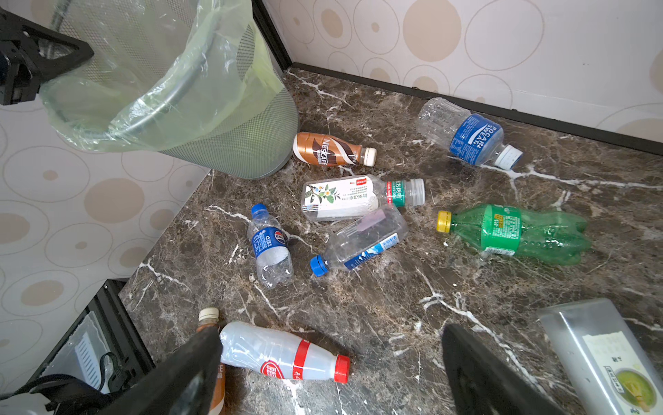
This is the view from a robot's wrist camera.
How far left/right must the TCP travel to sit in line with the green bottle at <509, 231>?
22.5 cm right
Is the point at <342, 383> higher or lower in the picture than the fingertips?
lower
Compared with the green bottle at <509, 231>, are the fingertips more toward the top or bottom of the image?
bottom
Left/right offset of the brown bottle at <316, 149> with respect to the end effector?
2.3 cm left
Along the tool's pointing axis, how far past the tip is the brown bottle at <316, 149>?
approx. 38.1 cm
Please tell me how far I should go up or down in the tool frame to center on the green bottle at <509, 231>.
6.9 cm down
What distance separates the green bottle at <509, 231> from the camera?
approx. 28.8 cm
